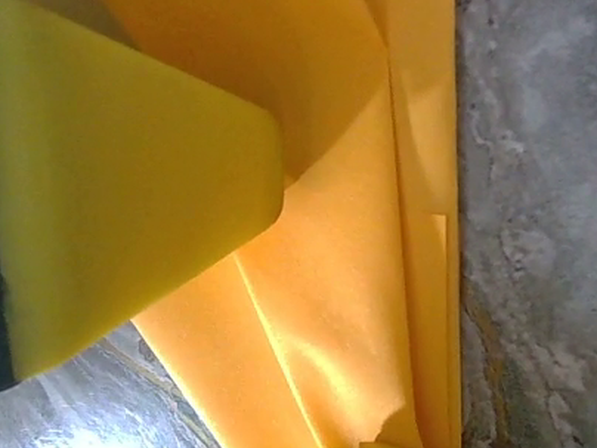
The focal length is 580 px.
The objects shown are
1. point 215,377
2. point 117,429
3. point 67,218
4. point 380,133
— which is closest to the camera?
point 67,218

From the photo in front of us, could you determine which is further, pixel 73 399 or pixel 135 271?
pixel 73 399

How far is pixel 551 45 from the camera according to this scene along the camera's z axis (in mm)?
63

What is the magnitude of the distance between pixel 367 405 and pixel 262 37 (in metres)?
0.06

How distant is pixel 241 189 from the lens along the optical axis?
74mm

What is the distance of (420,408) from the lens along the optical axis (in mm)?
82

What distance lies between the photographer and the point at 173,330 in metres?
0.11

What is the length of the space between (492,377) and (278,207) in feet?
0.12

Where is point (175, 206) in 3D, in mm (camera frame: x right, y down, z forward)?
(-13, -2, 65)

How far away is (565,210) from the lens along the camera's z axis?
6.5 centimetres

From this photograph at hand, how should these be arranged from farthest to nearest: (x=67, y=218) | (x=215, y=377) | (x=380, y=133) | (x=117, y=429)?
(x=117, y=429) → (x=215, y=377) → (x=380, y=133) → (x=67, y=218)

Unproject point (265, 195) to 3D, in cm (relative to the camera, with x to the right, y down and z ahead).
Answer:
(-0.4, -0.4, 7.7)

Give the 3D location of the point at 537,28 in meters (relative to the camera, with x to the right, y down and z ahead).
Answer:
(0.027, -0.022, 0.063)

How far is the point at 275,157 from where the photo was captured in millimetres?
79

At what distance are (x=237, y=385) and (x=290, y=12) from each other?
6.4 centimetres

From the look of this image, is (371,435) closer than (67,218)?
No

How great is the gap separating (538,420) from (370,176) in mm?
39

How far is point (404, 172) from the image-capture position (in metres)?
0.08

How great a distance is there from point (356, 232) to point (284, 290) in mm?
17

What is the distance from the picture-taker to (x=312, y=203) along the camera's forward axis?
85 millimetres

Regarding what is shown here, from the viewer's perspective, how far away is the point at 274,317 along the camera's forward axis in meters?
0.09

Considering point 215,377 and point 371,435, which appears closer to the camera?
point 371,435
